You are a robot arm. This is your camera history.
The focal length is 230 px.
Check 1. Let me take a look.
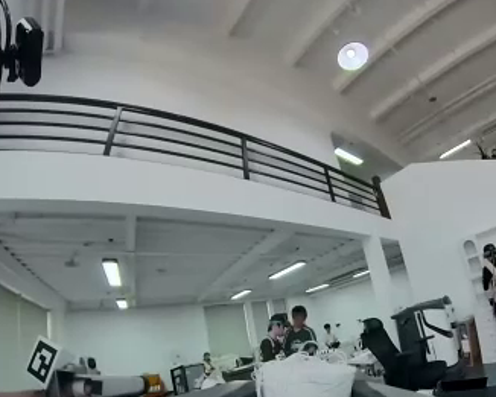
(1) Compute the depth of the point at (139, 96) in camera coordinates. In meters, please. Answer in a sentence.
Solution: The distance between the lens and the point at (139, 96) is 2.89 metres.
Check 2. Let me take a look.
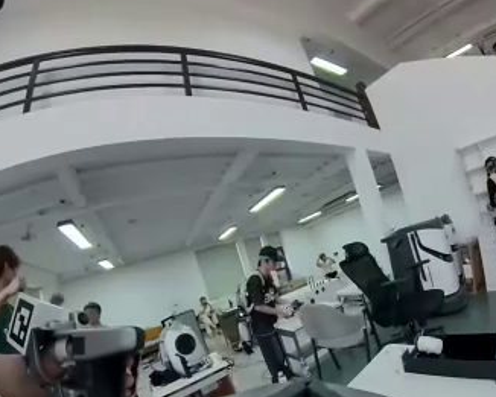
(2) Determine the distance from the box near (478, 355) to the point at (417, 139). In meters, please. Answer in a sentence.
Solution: A straight line from the box near (478, 355) to the point at (417, 139) would be 3.54 metres long.
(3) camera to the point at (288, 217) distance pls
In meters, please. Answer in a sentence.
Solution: The estimated depth of the point at (288, 217) from the camera is 6.08 metres.
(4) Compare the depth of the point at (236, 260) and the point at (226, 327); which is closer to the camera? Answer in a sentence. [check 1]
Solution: Comparing how far the point at (236, 260) and the point at (226, 327) are from the camera, the nearer is the point at (236, 260).
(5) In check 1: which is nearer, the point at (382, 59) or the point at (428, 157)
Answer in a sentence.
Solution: Checking the point at (382, 59) against the point at (428, 157), the one with less depth is the point at (382, 59).
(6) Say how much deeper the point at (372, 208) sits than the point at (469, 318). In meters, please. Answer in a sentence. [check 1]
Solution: The point at (372, 208) sits deeper in the scene than the point at (469, 318), by 2.30 metres.
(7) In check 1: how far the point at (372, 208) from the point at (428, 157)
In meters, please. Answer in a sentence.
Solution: In the real scene, the point at (372, 208) and the point at (428, 157) are separated by 4.56 metres, point to point.
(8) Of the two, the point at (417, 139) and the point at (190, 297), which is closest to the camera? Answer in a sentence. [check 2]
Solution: Looking at the point at (417, 139) and the point at (190, 297), what sits nearer the lens is the point at (417, 139).
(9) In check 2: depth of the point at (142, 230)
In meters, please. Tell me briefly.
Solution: The depth of the point at (142, 230) is 4.54 metres.
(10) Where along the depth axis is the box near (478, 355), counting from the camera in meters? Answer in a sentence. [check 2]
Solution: The distance between the lens and the box near (478, 355) is 0.27 metres.
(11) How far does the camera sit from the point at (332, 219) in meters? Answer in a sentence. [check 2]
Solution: The camera sees the point at (332, 219) at a depth of 6.10 metres.
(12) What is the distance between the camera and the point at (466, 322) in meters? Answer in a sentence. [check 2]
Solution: The distance between the lens and the point at (466, 322) is 1.24 metres.
